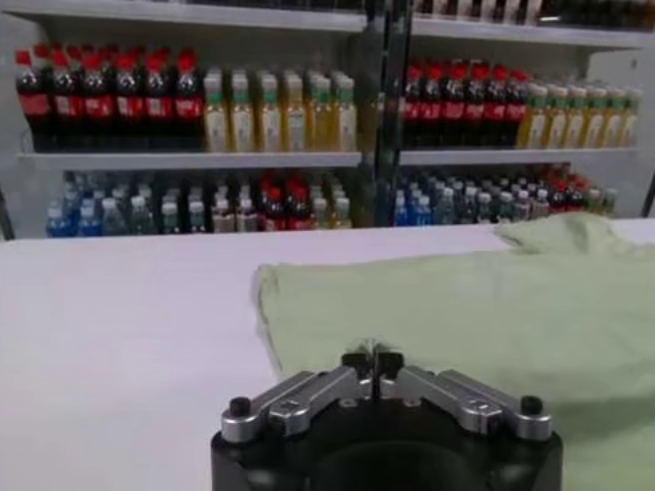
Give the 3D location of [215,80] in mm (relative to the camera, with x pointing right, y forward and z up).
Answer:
(-292, 1166, 430)

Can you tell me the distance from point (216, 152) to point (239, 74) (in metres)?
0.24

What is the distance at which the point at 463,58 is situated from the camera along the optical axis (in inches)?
60.89

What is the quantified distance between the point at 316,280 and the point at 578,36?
1283 millimetres

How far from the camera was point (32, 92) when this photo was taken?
3.588 feet

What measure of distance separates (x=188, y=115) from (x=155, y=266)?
2.606ft

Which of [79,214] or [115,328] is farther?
[79,214]

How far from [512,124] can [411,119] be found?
347mm

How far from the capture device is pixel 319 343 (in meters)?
0.39

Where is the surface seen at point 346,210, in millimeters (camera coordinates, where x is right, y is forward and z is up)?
(59, 1363, 108)

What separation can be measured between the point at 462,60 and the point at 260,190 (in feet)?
2.76

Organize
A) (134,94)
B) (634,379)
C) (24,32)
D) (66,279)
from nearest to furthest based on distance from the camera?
(634,379), (66,279), (134,94), (24,32)

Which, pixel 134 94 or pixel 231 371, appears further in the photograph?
pixel 134 94

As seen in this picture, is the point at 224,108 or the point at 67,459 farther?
the point at 224,108

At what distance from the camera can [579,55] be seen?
166.9cm

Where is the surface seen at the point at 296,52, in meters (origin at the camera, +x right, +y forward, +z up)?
(-0.098, 1.429, 0.620)

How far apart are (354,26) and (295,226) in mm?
573

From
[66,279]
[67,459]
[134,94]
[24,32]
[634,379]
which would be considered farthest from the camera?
[24,32]

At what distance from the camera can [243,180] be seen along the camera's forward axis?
1.46 meters

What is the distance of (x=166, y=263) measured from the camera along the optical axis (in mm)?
503

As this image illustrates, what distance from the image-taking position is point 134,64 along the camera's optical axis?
3.715 feet

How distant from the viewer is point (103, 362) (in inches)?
14.18

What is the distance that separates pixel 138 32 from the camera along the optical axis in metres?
1.33
